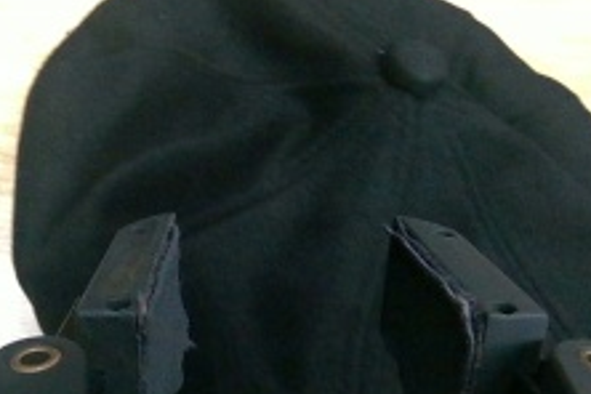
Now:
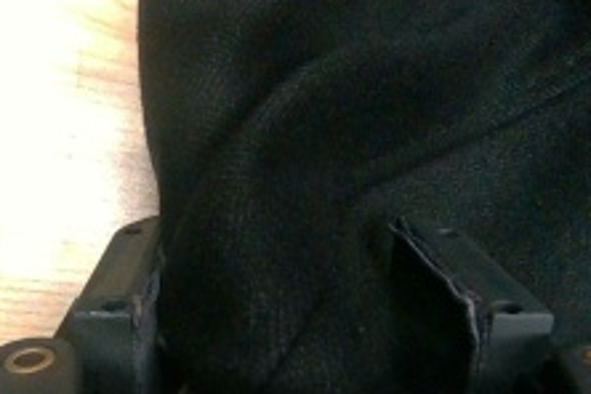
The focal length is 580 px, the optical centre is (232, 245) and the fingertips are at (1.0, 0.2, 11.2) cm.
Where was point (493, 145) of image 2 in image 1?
[274, 203]
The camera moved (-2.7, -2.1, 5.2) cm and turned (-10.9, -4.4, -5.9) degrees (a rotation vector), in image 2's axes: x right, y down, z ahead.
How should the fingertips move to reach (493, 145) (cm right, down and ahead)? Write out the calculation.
Match in image 1: (274, 203)
Lens distortion: small
With the camera's turn undone = (274, 203) rotated by (10.9, 4.4, 5.9) degrees = (331, 96)
Shift in x = 331 − 493 = -162 px
Pixels from centre = 331 − 232 = 99 px
Depth = (focal length × move right − pixels from centre × move ahead) / shift = (580 × (-2.7) − 99 × 5.2) / (-162) = (-1566 − 514.8) / (-162) = -2080.8 / (-162) = 12.8 cm
Right of the camera = (x − centre x) × depth / focal length = (493 − 232) × 12.8 / 580 = 5.8 cm
Down from the camera = (y − centre y) × depth / focal length = (145 − 245) × 12.8 / 580 = -2.2 cm
Offset = (right, down, depth) − fingertips = (5.8, -2.2, 12.8) − (1.0, 0.2, 11.2) = (4.8, -2.4, 1.6) cm
Between the fingers? no
